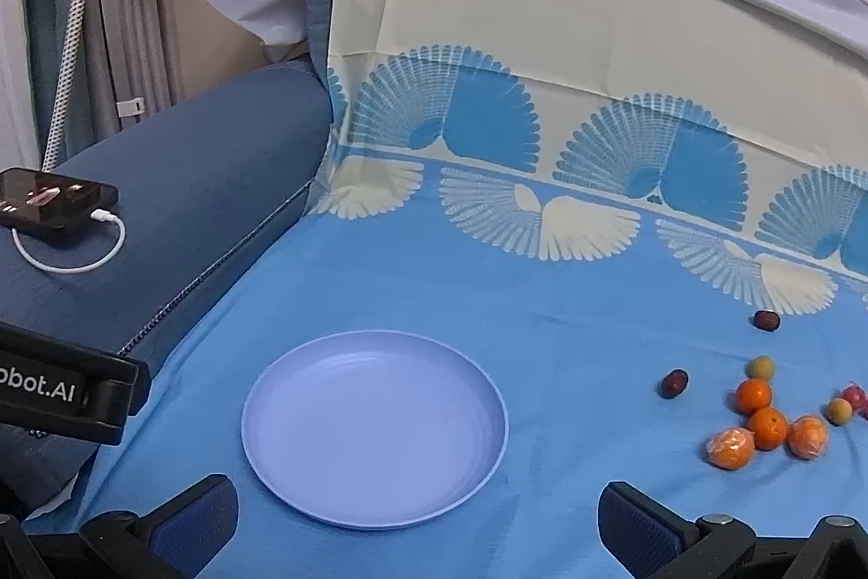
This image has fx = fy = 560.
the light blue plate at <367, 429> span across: 7.8in
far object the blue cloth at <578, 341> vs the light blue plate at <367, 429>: The blue cloth
